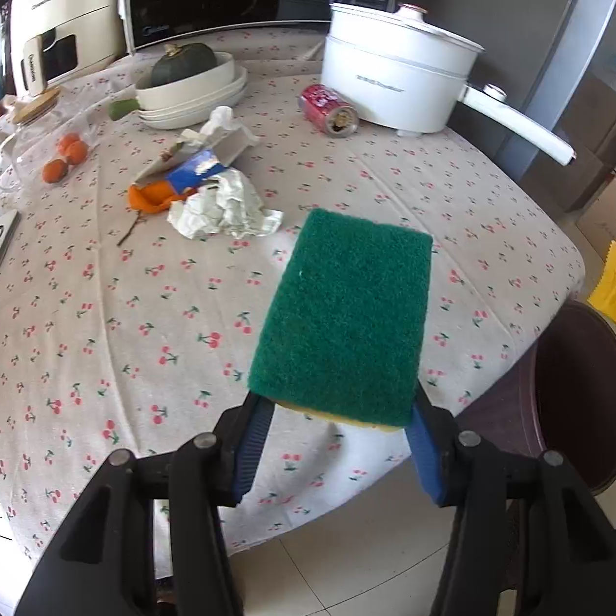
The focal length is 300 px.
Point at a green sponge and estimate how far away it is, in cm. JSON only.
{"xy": [338, 349], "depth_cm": 10.3}
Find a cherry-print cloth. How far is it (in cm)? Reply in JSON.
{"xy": [103, 346], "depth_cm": 18.0}
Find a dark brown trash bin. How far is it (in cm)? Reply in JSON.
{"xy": [566, 397], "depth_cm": 38.6}
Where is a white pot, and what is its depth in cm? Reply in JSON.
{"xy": [401, 69], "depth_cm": 28.2}
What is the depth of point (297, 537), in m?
0.376
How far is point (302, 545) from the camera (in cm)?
37.0
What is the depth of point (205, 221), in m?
0.228
